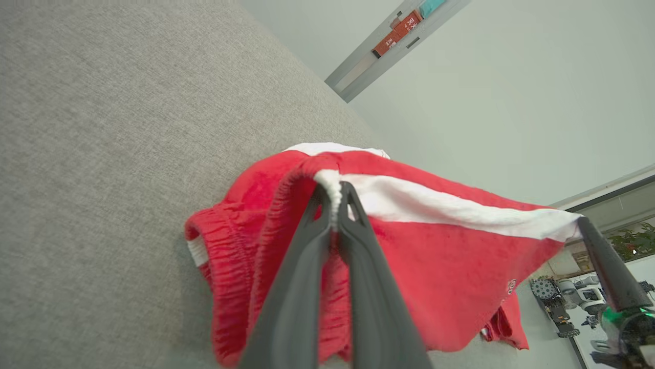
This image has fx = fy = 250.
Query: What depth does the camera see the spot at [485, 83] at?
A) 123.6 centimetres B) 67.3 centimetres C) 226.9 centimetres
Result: B
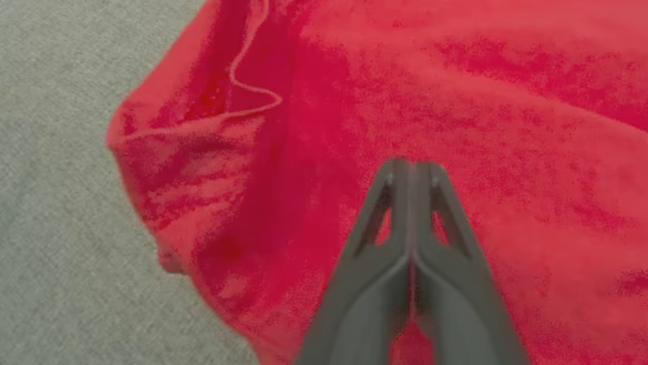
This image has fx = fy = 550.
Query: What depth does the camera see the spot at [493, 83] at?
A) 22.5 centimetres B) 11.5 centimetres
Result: B
